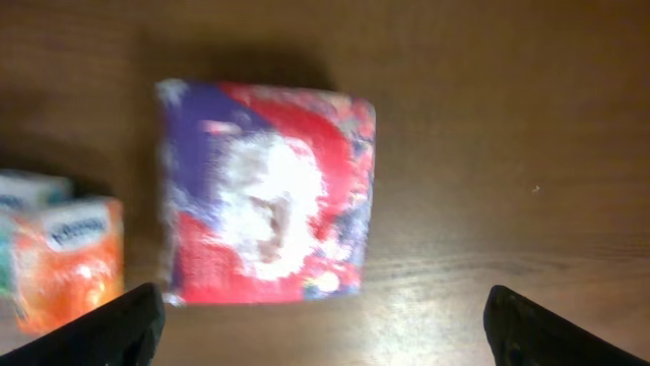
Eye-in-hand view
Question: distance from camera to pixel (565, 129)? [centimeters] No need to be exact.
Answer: 29 cm or so.

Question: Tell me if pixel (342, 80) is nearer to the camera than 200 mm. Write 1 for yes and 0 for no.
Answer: 0

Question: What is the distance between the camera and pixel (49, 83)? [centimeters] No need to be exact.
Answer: 21 cm from the camera.

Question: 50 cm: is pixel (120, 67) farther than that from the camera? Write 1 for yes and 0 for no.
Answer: 0

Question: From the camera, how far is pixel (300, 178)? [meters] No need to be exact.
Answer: The depth is 0.19 m.

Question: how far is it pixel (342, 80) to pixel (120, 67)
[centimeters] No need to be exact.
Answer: 15 cm

